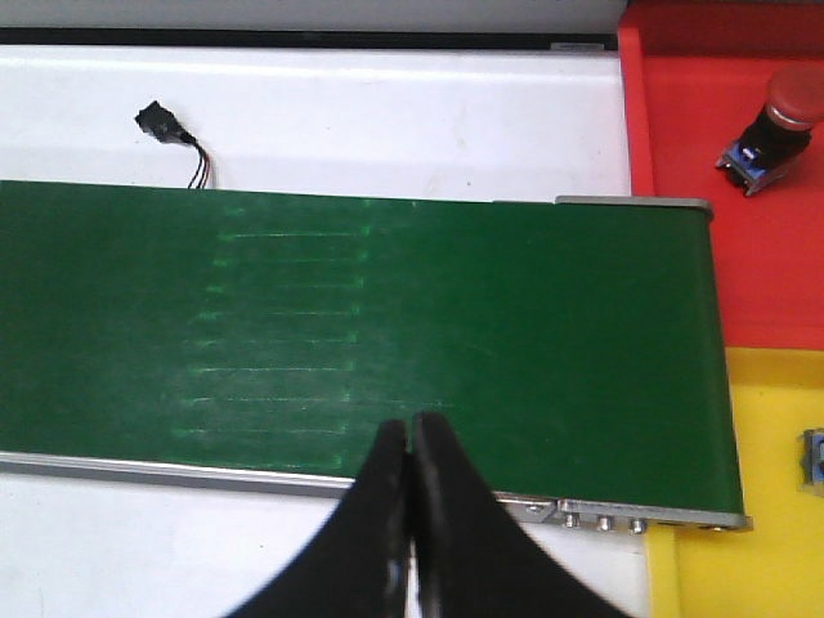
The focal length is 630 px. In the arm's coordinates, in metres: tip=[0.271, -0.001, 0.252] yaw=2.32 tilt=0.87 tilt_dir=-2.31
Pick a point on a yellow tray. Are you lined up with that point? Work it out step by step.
Yellow tray: pixel (762, 572)
Going straight down, the gripper lands at: (463, 566)
Error right in the picture ≈ 0.142 m
Error up in the picture ≈ -0.002 m
Picture right, in the arm's axes = (cos(yaw), sin(yaw)) = (cos(2.32), sin(2.32)) = (-0.681, 0.732)
Picture up, in the arm's axes = (-sin(yaw), cos(yaw)) = (-0.732, -0.681)
Move = error right * picture right + error up * picture up = 0.142 * (-0.681, 0.732) + (-0.002) * (-0.732, -0.681) = (-0.095, 0.105) m
New position = tip + move = (0.271, -0.001) + (-0.095, 0.105) = (0.176, 0.104) m
Length of the move = sqrt((-0.095)^2 + 0.105^2) = 0.142 m
Lined up (within 0.02 m)? 0.142 >= 0.02, so no
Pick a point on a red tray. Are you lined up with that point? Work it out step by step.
Red tray: pixel (699, 61)
Going straight down, the gripper lands at: (463, 566)
Error right in the picture ≈ 0.184 m
Error up in the picture ≈ 0.322 m
Picture right, in the arm's axes = (cos(yaw), sin(yaw)) = (cos(2.32), sin(2.32)) = (-0.681, 0.732)
Picture up, in the arm's axes = (-sin(yaw), cos(yaw)) = (-0.732, -0.681)
Move = error right * picture right + error up * picture up = 0.184 * (-0.681, 0.732) + 0.322 * (-0.732, -0.681) = (-0.361, -0.085) m
New position = tip + move = (0.271, -0.001) + (-0.361, -0.085) = (-0.090, -0.086) m
Length of the move = sqrt((-0.361)^2 + (-0.085)^2) = 0.371 m
Lined up (within 0.02 m)? 0.371 >= 0.02, so no
